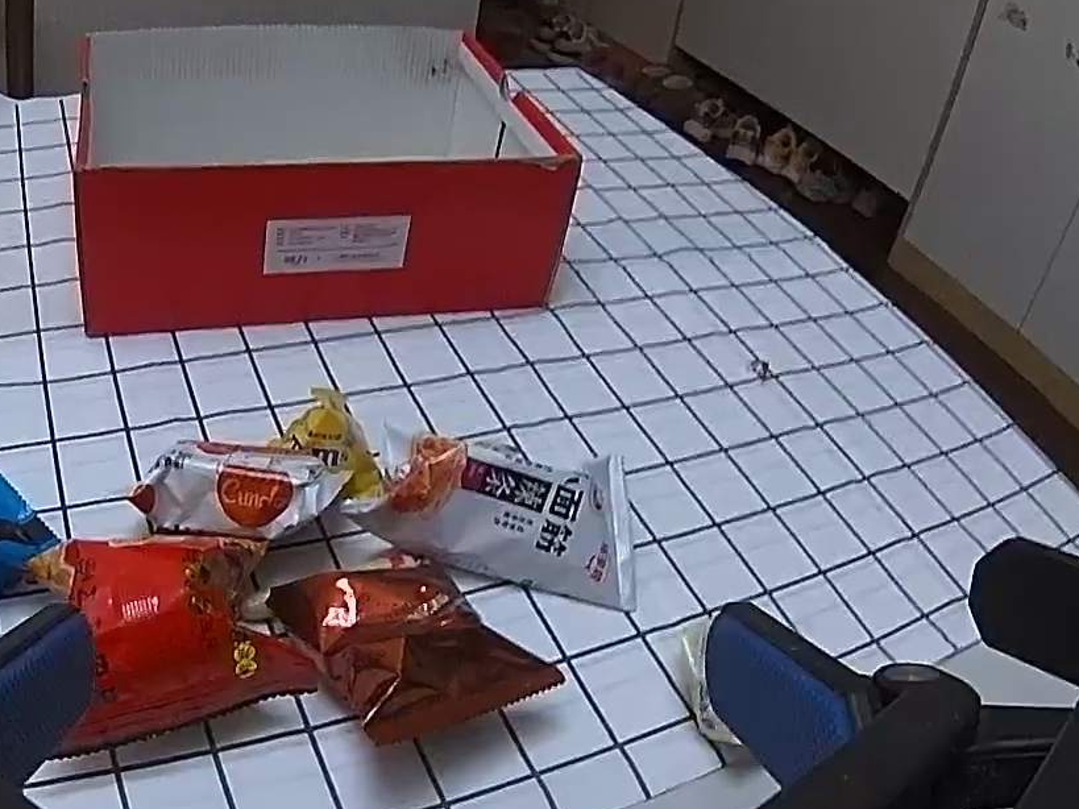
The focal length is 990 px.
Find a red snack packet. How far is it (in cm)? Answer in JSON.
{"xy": [160, 602], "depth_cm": 32.5}
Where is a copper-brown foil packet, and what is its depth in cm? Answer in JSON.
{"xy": [401, 643], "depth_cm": 33.4}
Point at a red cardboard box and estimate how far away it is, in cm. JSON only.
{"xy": [254, 174], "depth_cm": 48.8}
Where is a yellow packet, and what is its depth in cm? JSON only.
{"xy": [328, 430], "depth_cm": 44.7}
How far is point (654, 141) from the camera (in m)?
0.831
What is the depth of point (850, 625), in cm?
42.6
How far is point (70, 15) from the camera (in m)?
1.328
